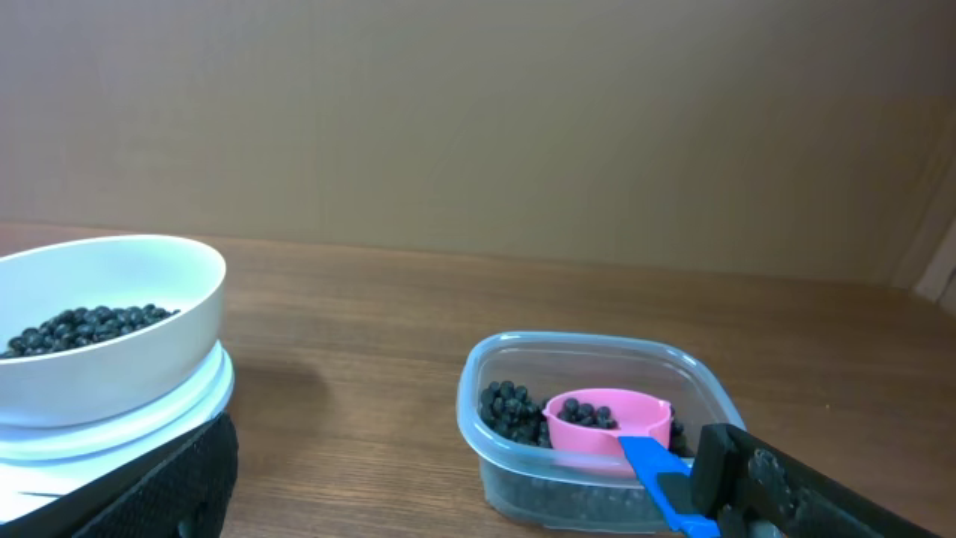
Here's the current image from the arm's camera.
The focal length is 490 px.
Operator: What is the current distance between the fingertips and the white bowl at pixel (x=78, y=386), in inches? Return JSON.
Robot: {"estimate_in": 10.6}
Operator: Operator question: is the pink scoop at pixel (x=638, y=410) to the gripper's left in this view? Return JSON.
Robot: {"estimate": false}
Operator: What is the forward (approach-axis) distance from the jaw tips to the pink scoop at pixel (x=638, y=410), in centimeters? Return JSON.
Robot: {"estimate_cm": 18.0}
